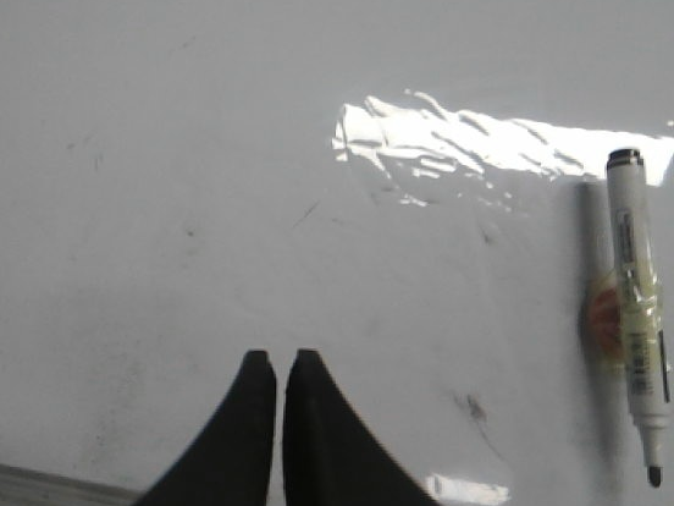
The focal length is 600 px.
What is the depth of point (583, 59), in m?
0.30
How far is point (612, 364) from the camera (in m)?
0.26
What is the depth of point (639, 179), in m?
0.27
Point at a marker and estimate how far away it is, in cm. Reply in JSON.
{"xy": [645, 368], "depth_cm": 24.2}
